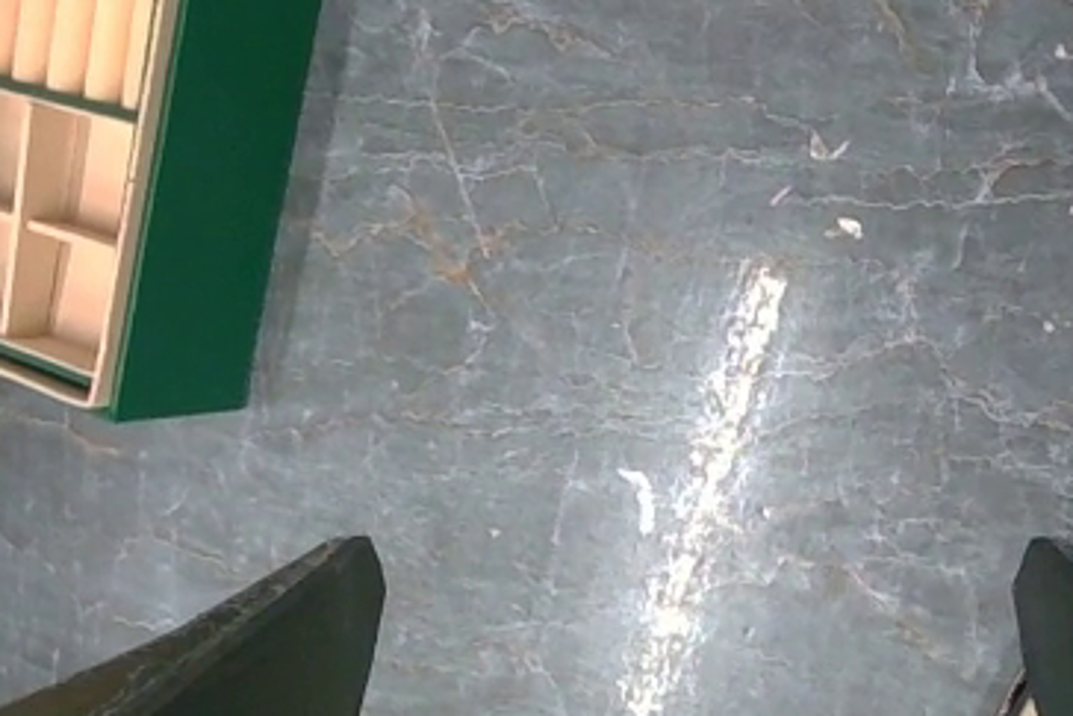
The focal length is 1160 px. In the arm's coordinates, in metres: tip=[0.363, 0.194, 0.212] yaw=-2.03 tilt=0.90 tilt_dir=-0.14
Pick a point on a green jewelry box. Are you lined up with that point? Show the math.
Green jewelry box: at (45, 33)
Where the gripper would land if it went straight down: (949, 455)
Error right in the image: about -0.281 m
Error up in the image: about 0.135 m
Image right, in the arm's axes = (cos(yaw), sin(yaw)) = (cos(-2.03), sin(-2.03)) = (-0.443, -0.896)
Image up, in the arm's axes = (-sin(yaw), cos(yaw)) = (0.896, -0.443)
Move = error right * image right + error up * image up = -0.281 * (-0.443, -0.896) + 0.135 * (0.896, -0.443) = (0.245, 0.192) m
New position = tip + move = (0.363, 0.194) + (0.245, 0.192) = (0.608, 0.386) m
Distance to move = sqrt(0.245^2 + 0.192^2) = 0.311 m
Lined up (within 0.02 m)? 0.311 >= 0.02, so no
